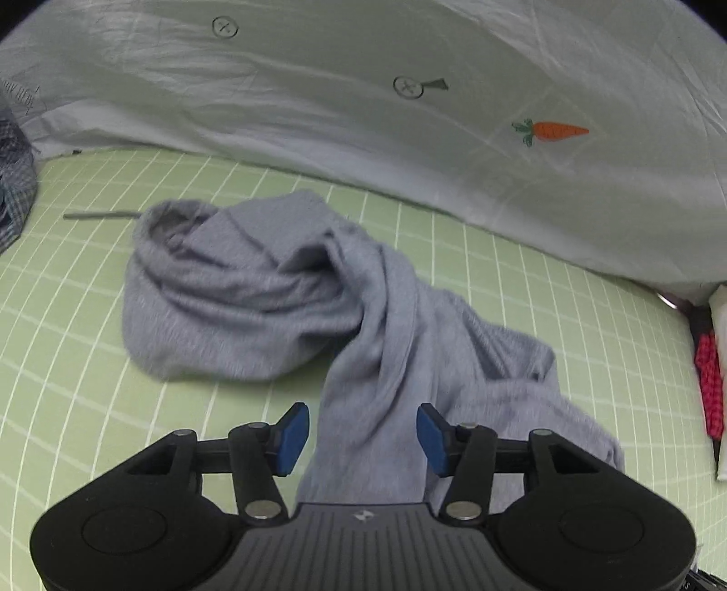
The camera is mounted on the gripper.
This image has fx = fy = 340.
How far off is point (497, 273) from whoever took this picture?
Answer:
33.6 centimetres
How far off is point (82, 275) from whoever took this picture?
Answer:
23.1 centimetres
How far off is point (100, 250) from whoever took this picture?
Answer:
24.7 centimetres
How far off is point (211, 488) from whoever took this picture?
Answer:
18.4 centimetres
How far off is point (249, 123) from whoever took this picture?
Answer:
30.1 centimetres
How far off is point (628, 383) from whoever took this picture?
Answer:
31.2 centimetres
